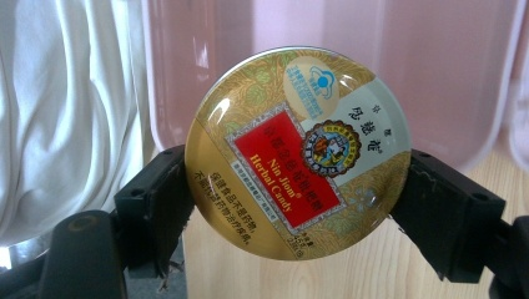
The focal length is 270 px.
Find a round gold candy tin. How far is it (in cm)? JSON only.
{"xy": [297, 152], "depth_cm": 7.7}
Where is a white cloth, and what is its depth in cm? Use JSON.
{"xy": [67, 105], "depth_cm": 23.6}
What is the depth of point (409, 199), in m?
0.083
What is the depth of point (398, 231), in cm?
27.9
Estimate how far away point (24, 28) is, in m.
0.226
